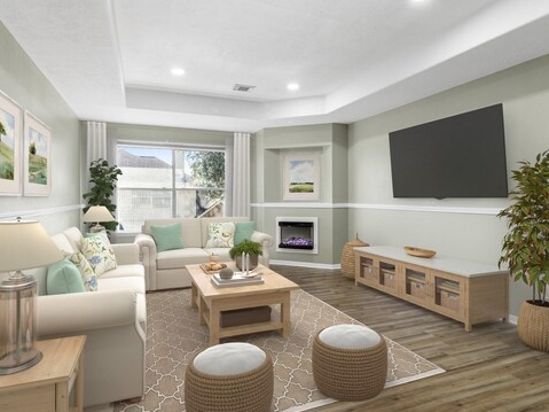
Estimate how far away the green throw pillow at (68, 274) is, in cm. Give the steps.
Edges: (45, 280), (83, 280)
Real size ~ 23.5 cm
Size in the image = 83 - 45 = 38 px
Focal length ~ 360 px
Depth = focal length * real size / size in the image = 360 * 23.5 / 38 = 222.6 cm
